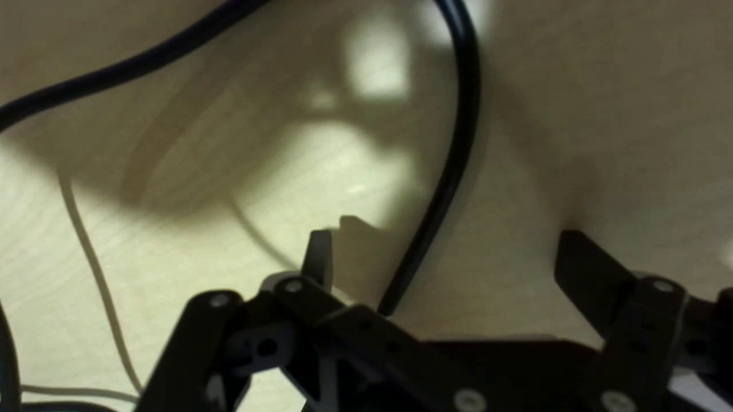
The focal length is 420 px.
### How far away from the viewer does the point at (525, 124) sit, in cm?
approx. 14.3 cm

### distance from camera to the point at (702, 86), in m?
approx. 0.125 m

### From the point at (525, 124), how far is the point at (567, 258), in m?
approx. 0.051 m

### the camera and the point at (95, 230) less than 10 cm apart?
no

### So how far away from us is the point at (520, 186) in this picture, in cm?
approx. 15.2 cm

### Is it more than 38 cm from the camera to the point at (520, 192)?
no

